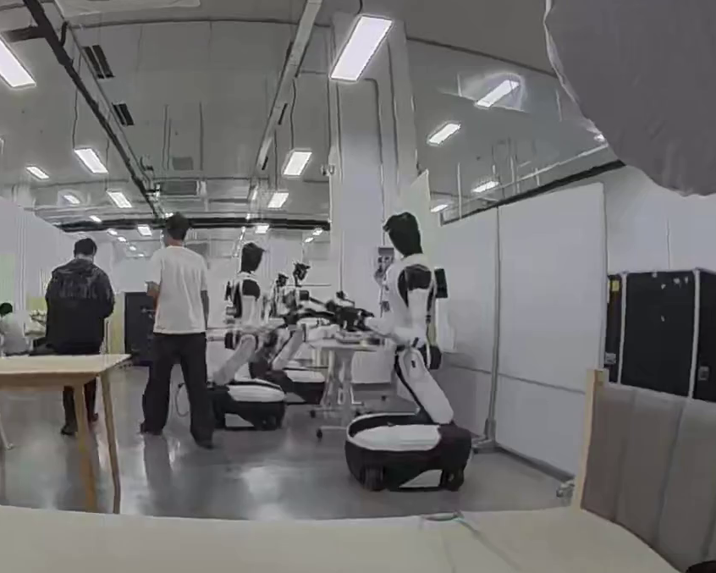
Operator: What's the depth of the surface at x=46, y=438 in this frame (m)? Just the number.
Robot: 3.13
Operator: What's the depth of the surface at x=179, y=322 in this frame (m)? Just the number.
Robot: 3.33
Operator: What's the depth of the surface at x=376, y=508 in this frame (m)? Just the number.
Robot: 2.23
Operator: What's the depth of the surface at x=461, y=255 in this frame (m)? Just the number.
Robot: 3.98
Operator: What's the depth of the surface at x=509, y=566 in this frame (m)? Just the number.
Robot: 0.85
